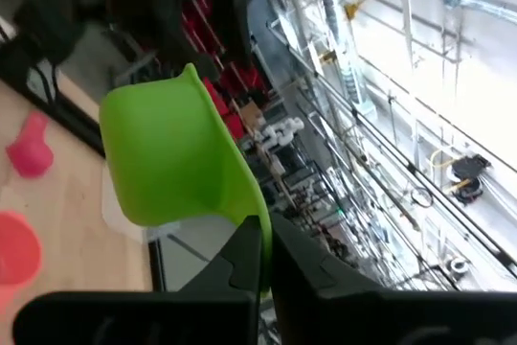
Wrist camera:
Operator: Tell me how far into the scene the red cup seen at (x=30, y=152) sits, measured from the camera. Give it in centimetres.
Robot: 43.8 centimetres
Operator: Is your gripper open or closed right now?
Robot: My gripper is closed on the thin edge of a green object.
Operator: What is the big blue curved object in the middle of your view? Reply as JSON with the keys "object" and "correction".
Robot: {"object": "a curved, cup-like plastic item", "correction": "It is bright green, not blue."}
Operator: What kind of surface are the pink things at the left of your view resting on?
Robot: A light wooden tabletop
